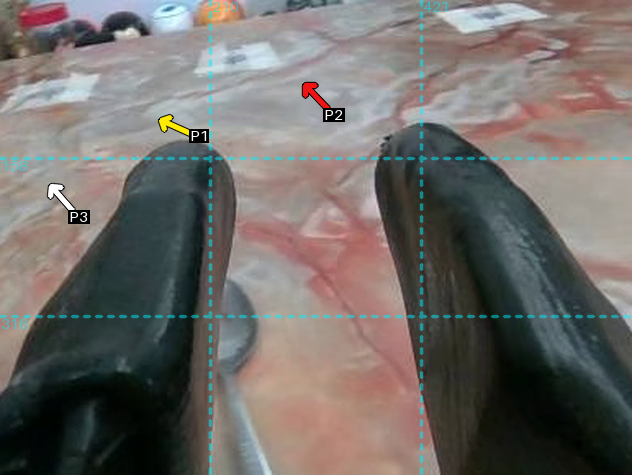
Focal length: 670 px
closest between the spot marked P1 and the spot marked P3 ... The spot marked P3.
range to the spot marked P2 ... 25 in.
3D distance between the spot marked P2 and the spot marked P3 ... 10 in.
